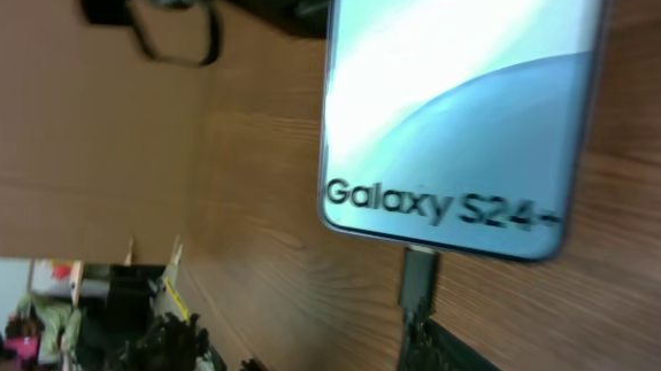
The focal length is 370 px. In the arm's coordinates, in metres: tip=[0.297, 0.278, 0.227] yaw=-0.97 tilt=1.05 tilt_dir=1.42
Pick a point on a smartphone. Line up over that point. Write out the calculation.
Smartphone: at (463, 70)
Where the gripper would land: (596, 304)
Error right in the picture ≈ 0.028 m (measured parallel to the ground, though from here the point appears left of the landing spot)
Error up in the picture ≈ 0.076 m
Picture right, in the arm's axes = (cos(yaw), sin(yaw)) = (cos(-0.97), sin(-0.97)) = (0.565, -0.825)
Picture up, in the arm's axes = (-sin(yaw), cos(yaw)) = (0.825, 0.565)
Move = error right · picture right + error up · picture up = 0.028 · (0.565, -0.825) + 0.076 · (0.825, 0.565) = (0.079, 0.020) m
New position = tip + move = (0.297, 0.278) + (0.079, 0.020) = (0.376, 0.298) m
Length of the move = √(0.079² + 0.020²) = 0.081 m
Lined up to begin with (within 0.02 m)? 0.081 ≥ 0.02, so no
